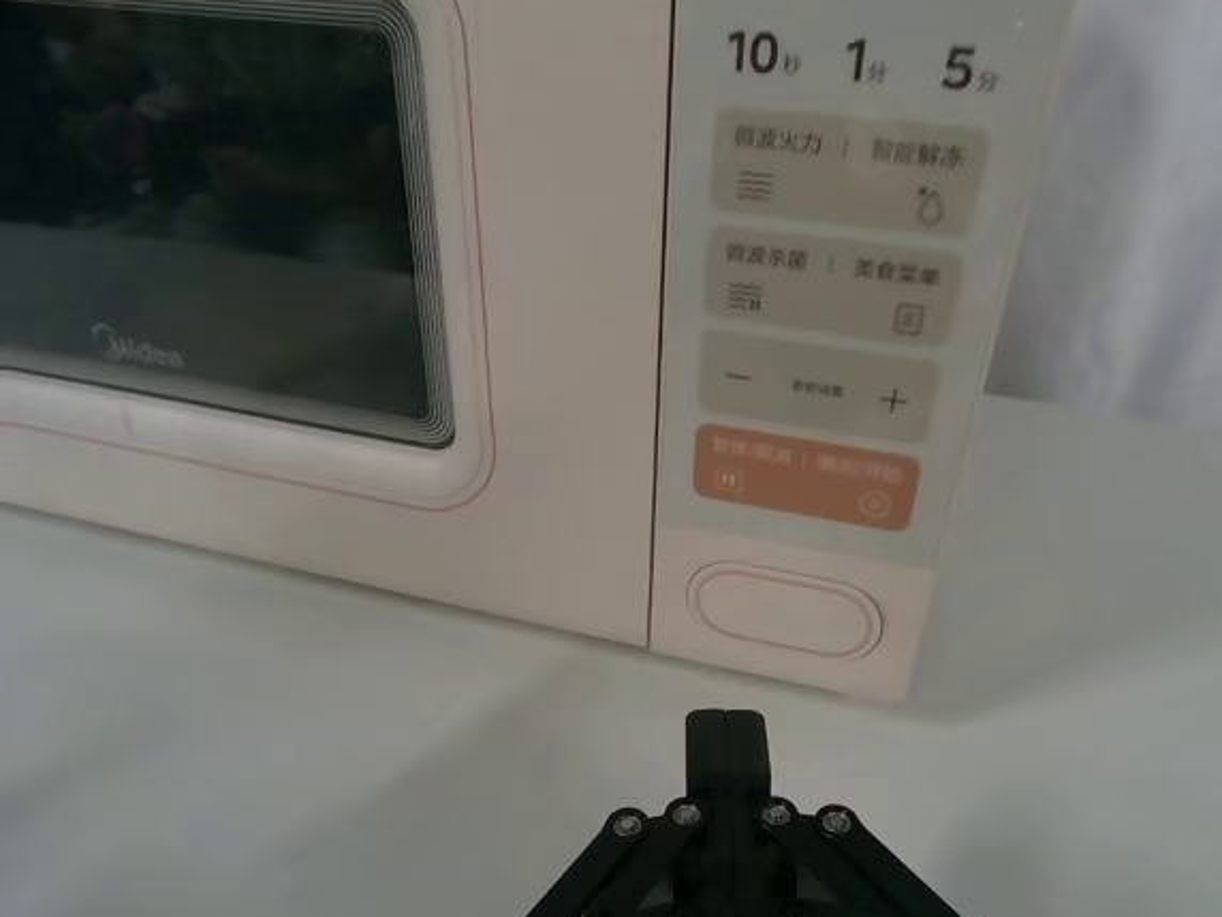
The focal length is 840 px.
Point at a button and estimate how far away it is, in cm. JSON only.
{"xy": [785, 612], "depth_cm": 24.7}
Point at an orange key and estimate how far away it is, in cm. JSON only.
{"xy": [806, 475], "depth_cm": 22.3}
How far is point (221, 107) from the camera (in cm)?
22.0
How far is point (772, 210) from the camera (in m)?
0.192
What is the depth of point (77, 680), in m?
0.263
